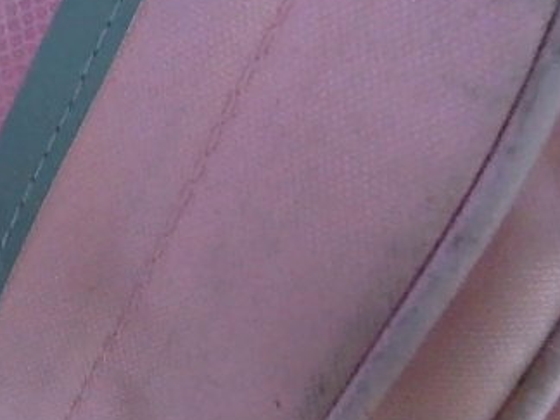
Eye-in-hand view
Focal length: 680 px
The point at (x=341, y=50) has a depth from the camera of 0.099 meters.
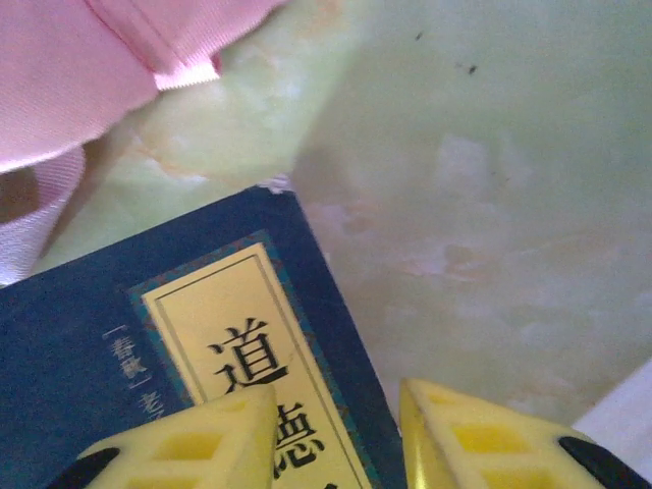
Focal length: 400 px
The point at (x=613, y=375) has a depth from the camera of 0.099 meters.
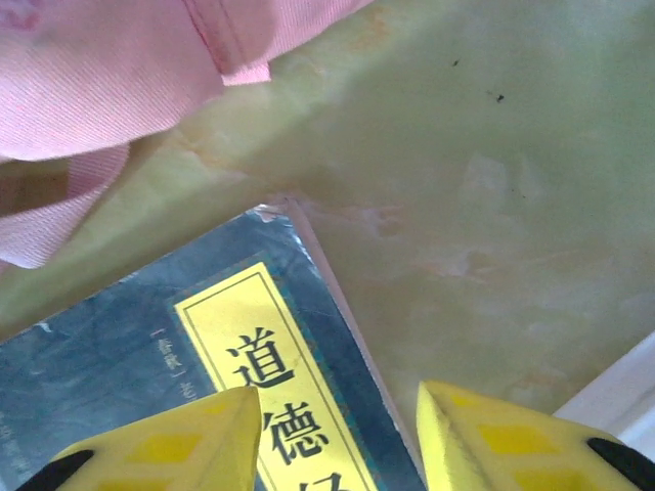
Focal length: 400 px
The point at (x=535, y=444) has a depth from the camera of 0.065 meters.
